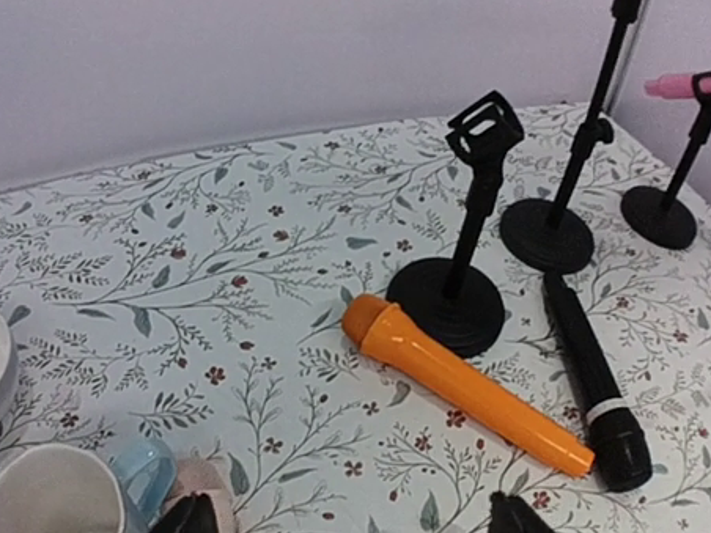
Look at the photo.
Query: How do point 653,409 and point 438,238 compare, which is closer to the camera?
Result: Point 653,409
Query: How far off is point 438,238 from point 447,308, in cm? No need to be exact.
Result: Approximately 12 cm
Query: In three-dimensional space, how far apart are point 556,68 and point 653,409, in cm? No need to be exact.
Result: Approximately 58 cm
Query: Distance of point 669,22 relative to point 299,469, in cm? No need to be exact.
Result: Approximately 84 cm
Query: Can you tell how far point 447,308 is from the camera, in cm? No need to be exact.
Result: Approximately 47 cm
